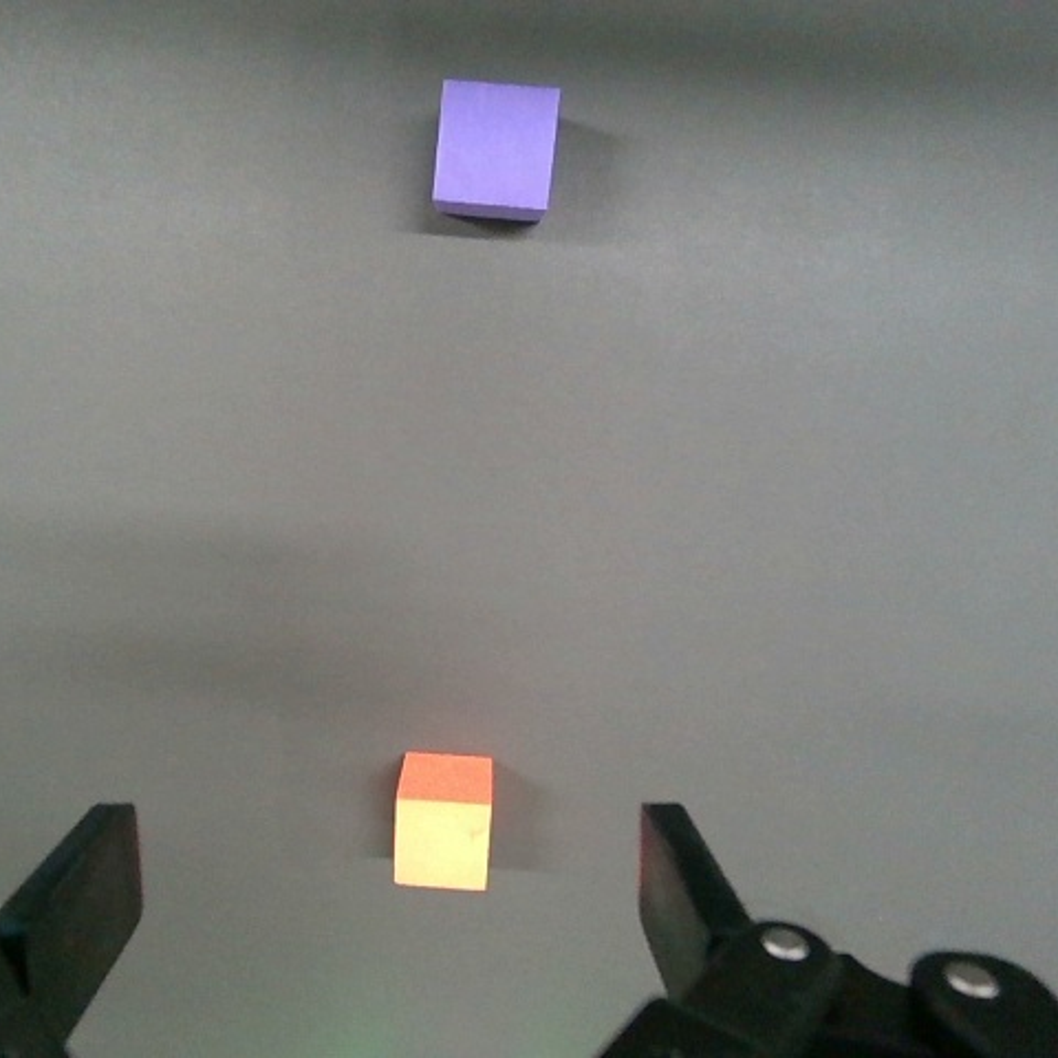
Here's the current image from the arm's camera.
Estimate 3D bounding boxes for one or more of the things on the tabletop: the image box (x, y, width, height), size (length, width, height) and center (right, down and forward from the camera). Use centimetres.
1. orange and yellow block: [395, 752, 99, 138], [7.1, 5.9, 6.0], [-5.5, 19.0, 56.6] cm

